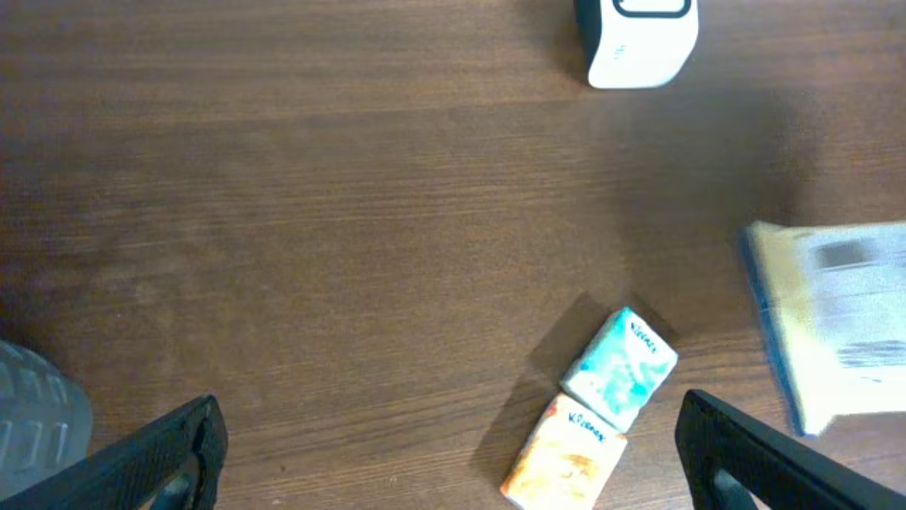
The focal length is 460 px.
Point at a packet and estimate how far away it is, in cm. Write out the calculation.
Pixel: (574, 448)
Edge pixels: (526, 442), (603, 485)
Size in the image = sqrt((603 - 526)^2 + (485 - 442)^2) = 88 px
Real size: about 5.6 cm
Depth = focal length * real size / size in the image = 460 * 5.6 / 88 = 29.3 cm
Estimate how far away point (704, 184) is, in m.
0.420
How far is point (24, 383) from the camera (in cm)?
23.8
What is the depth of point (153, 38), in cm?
40.7
